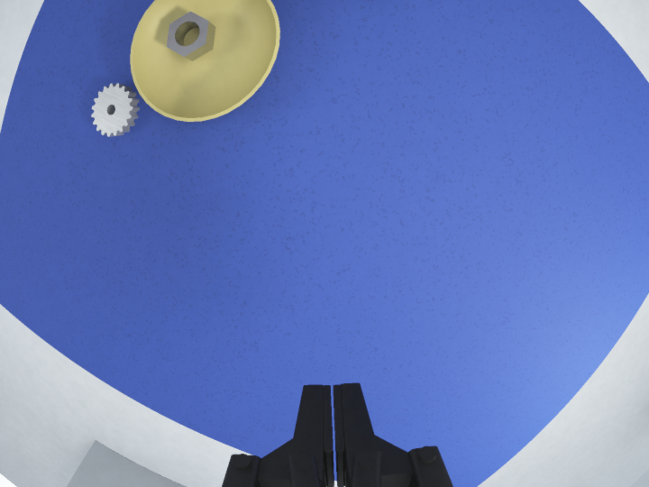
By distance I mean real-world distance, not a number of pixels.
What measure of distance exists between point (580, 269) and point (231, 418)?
0.495 metres

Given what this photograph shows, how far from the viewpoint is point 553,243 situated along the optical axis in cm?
31.8

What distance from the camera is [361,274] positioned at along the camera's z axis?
1.084ft

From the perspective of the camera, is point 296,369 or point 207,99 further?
point 296,369

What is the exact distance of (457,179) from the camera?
300mm

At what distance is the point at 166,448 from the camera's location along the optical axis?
1.290 meters

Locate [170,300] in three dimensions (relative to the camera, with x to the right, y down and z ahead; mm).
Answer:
(-172, 64, 343)

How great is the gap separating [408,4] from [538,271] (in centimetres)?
31.4

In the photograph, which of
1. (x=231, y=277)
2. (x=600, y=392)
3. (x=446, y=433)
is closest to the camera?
(x=231, y=277)

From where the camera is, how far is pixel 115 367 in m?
0.379

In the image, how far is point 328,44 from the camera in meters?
0.263

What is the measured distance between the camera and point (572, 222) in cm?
31.0

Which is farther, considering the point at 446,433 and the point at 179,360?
the point at 446,433

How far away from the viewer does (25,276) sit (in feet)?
1.113

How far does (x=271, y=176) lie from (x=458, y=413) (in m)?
0.389

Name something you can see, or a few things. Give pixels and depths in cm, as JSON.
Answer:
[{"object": "gear", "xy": [107, 107], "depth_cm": 26.4}, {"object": "nut", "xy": [183, 29], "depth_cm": 24.1}, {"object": "bowl", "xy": [213, 70], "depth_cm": 26.6}]

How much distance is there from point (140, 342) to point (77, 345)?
0.411 feet

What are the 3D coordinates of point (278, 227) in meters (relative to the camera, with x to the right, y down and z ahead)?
(-0.043, -0.015, 0.316)
